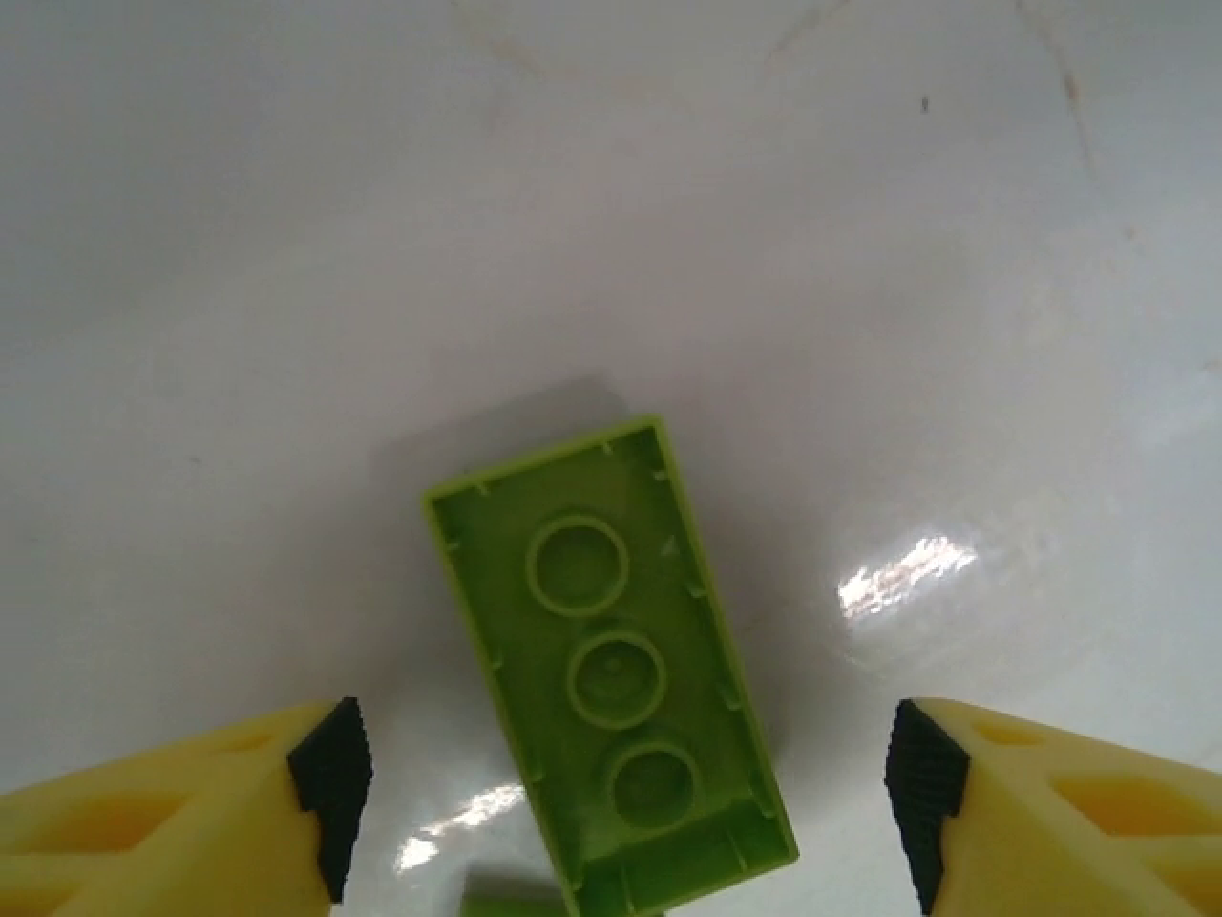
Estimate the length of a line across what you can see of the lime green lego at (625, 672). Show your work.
Physical size: about 3.1 cm
Opposite edges: (500, 714), (728, 638)
Size in the image = sqrt((728 - 500)^2 + (714 - 638)^2) = 240 px
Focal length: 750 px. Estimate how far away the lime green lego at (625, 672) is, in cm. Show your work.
Depth = focal length * physical size / size in the image = 750 * 3.1 / 240 = 9.7 cm
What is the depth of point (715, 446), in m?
0.108
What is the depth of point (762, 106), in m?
0.104
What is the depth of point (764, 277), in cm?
10.7
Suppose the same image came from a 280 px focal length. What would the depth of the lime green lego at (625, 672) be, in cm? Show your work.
Depth = focal length * physical size / size in the image = 280 * 3.1 / 240 = 3.6 cm
